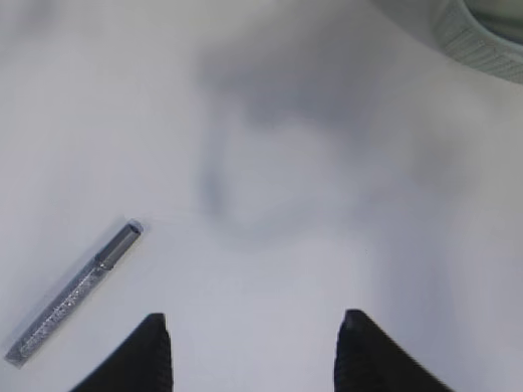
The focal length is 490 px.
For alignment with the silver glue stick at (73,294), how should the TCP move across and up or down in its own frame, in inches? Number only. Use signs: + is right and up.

(-4.6, -4.3)

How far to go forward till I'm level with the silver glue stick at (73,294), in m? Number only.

0.189

